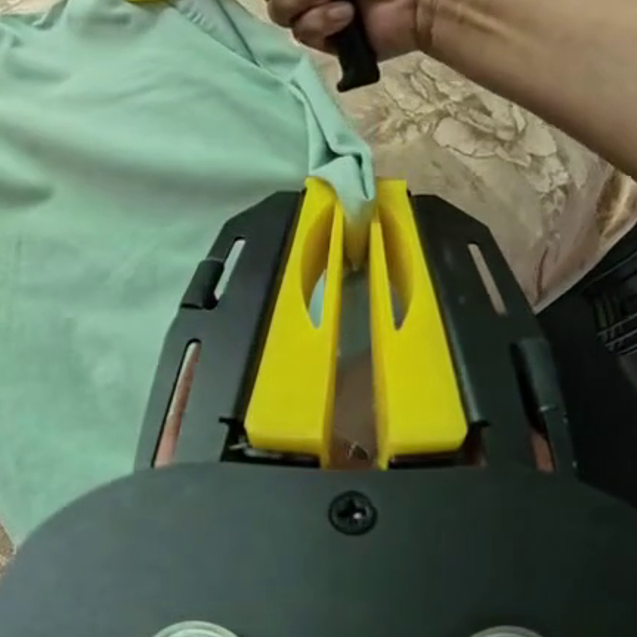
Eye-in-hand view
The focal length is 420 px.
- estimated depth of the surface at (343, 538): 5 centimeters
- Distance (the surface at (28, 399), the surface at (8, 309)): 6 centimeters
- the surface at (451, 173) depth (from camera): 39 centimeters
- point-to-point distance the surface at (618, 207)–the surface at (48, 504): 76 centimeters
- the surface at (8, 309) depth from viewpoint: 23 centimeters
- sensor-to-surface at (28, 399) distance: 22 centimeters
